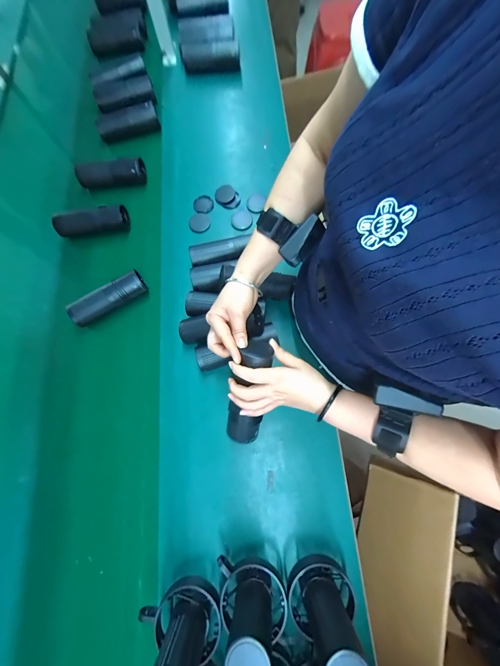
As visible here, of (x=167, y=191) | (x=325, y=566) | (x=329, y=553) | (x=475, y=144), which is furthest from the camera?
(x=167, y=191)

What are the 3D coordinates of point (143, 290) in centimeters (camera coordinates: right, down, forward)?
(-23.9, -9.6, 57.9)

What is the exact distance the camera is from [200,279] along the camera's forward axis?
0.54 m

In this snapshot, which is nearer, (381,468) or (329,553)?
(329,553)

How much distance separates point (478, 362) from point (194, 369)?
1.625ft

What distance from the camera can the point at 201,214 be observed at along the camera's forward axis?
2.087 feet

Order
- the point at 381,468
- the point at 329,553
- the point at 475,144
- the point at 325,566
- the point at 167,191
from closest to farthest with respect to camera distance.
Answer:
the point at 475,144 < the point at 325,566 < the point at 329,553 < the point at 381,468 < the point at 167,191

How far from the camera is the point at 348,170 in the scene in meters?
0.20

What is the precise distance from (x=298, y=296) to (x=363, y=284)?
0.24 meters

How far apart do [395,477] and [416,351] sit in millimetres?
488

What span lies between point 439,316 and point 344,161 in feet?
0.46

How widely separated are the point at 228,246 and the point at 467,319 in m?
0.49

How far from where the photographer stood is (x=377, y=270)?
0.611 feet

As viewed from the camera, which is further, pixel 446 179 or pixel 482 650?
pixel 482 650

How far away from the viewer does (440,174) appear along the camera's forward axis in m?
0.16

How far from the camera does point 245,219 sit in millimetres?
637

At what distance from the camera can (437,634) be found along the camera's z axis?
1.226 feet

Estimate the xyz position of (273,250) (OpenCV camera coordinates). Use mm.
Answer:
(34, -121, 377)

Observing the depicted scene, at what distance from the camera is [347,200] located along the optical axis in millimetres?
207

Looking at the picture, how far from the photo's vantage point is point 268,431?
1.692ft

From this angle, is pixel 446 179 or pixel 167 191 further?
pixel 167 191

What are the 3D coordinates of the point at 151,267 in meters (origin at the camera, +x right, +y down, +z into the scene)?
(-0.283, -0.187, 0.742)

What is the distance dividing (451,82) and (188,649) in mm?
604
